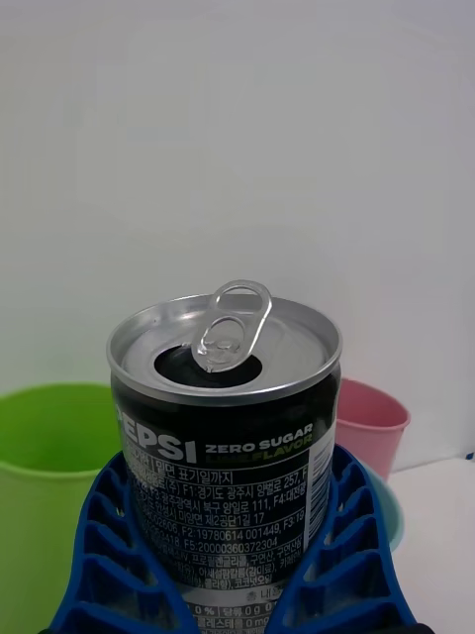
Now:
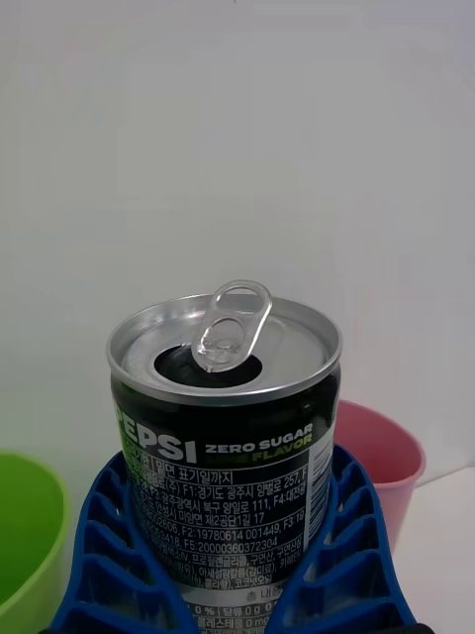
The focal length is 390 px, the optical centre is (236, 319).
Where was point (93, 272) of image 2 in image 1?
[176, 269]
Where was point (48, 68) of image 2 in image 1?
[164, 136]
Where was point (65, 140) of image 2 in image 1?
[169, 180]
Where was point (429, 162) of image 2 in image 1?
[419, 203]
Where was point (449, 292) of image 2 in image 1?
[434, 305]
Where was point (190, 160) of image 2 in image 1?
[246, 196]
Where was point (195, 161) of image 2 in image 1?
[249, 197]
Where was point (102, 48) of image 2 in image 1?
[197, 123]
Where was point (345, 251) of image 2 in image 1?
[351, 266]
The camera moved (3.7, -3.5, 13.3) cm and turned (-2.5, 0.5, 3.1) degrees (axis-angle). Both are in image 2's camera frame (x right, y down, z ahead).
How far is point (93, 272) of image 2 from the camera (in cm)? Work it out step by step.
Match in image 1: (176, 269)
Lens distortion: small
Corrected for the turn = (176, 269) rotated by (2.5, -0.5, -3.1) degrees = (169, 255)
Shift in x = 169 - 93 = 76 px
Pixels from centre = 169 - 236 = -67 px
Depth = (focal length · move right - pixels from centre · move ahead) / shift = (390 · 3.7 - (-67) · 13.3) / 76 = (1443 - (-891.1)) / 76 = 2334.1 / 76 = 30.7 cm
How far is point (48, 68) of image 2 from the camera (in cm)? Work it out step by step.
Match in image 1: (164, 136)
Lens distortion: small
Corrected for the turn = (164, 136) rotated by (2.5, -0.5, -3.1) degrees = (148, 119)
Shift in x = 148 - 48 = 100 px
Pixels from centre = 148 - 236 = -88 px
Depth = (focal length · move right - pixels from centre · move ahead) / shift = (390 · 3.7 - (-88) · 13.3) / 100 = (1443 - (-1170.4)) / 100 = 2613.4 / 100 = 26.1 cm
